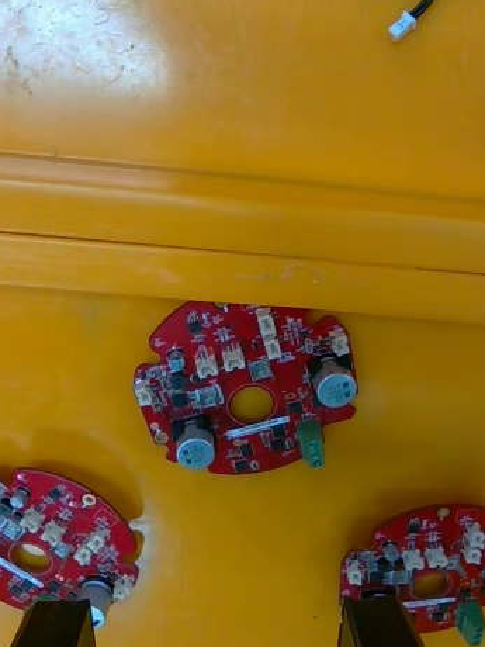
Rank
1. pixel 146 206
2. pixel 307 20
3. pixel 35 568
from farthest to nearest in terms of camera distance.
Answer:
pixel 35 568 → pixel 307 20 → pixel 146 206

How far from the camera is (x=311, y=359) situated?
0.228 metres

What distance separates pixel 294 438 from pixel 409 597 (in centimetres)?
10.9

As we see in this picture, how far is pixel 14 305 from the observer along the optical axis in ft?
0.740

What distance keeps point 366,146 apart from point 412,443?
0.434 ft

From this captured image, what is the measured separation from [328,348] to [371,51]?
112 millimetres

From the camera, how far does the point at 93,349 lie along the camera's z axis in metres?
0.232

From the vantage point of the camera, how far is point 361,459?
0.837 ft

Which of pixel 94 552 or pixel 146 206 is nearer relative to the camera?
pixel 146 206

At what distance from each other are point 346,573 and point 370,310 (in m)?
0.152

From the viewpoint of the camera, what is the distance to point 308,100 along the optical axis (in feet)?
0.696

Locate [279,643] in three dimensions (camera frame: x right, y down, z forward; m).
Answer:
(0.020, 0.171, 0.285)

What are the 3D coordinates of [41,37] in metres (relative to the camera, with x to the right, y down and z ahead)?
(-0.072, -0.103, 0.200)

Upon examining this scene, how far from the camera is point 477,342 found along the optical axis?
242mm

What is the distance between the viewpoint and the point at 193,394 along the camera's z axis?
0.230 meters

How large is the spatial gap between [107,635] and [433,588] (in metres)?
0.170

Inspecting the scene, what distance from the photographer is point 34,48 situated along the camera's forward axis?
0.659 feet

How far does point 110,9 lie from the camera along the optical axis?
199mm

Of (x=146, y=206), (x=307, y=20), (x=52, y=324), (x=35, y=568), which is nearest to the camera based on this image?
(x=146, y=206)

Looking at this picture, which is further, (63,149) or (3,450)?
(3,450)

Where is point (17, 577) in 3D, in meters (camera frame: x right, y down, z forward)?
(-0.109, 0.123, 0.255)

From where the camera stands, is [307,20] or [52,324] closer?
[307,20]

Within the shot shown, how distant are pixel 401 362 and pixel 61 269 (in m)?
0.151
